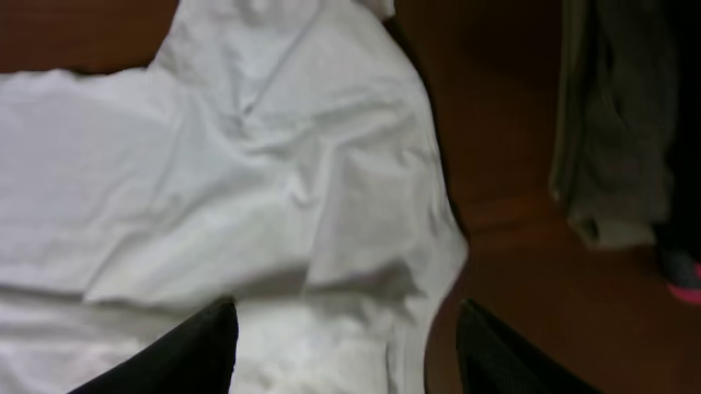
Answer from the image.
Does the grey garment near x=613, y=120 lie left or right of the jaws? Right.
How far should I advance the hand so its fingertips are level with the grey garment near x=613, y=120? ~13.9 centimetres.
How far up or down in the gripper frame must the TCP shift to be aligned with the grey garment near x=613, y=120? Up: 2.4 centimetres.
